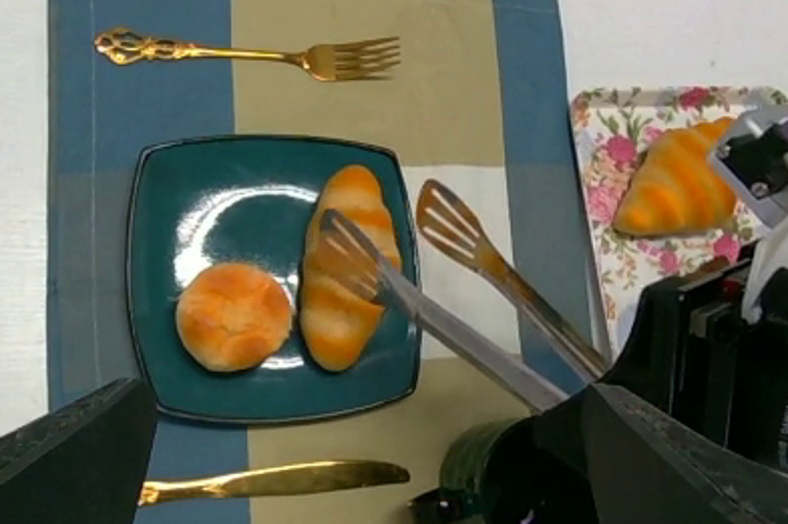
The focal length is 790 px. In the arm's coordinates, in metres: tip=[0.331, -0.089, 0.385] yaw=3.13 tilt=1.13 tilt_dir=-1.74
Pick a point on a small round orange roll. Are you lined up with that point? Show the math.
Small round orange roll: pixel (232, 314)
Spot straight below the gripper: (200, 458)
Gap right in the picture ≈ 0.010 m
Gap up in the picture ≈ 0.082 m
Picture right, in the arm's axes = (cos(yaw), sin(yaw)) = (cos(3.13), sin(3.13)) = (-1.000, 0.012)
Picture up, in the arm's axes = (-sin(yaw), cos(yaw)) = (-0.012, -1.000)
Move = gap right × picture right + gap up × picture up = 0.010 × (-1.000, 0.012) + 0.082 × (-0.012, -1.000) = (-0.011, -0.082) m
Goal = tip + move = (0.331, -0.089) + (-0.011, -0.082) = (0.320, -0.171) m
Distance to move = √((-0.011)² + (-0.082)²) = 0.083 m
Lined up (within 0.02 m)? 0.083 ≥ 0.02, so no
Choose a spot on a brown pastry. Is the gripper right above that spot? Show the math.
Brown pastry: pixel (338, 324)
Spot straight below the gripper: (200, 458)
Gap right in the picture ≈ 0.076 m
Gap up in the picture ≈ 0.082 m
Picture right, in the arm's axes = (cos(yaw), sin(yaw)) = (cos(3.13), sin(3.13)) = (-1.000, 0.012)
Picture up, in the arm's axes = (-sin(yaw), cos(yaw)) = (-0.012, -1.000)
Move = gap right × picture right + gap up × picture up = 0.076 × (-1.000, 0.012) + 0.082 × (-0.012, -1.000) = (-0.077, -0.081) m
Goal = tip + move = (0.331, -0.089) + (-0.077, -0.081) = (0.254, -0.170) m
Distance to move = √((-0.077)² + (-0.081)²) = 0.112 m
Lined up (within 0.02 m)? 0.112 ≥ 0.02, so no
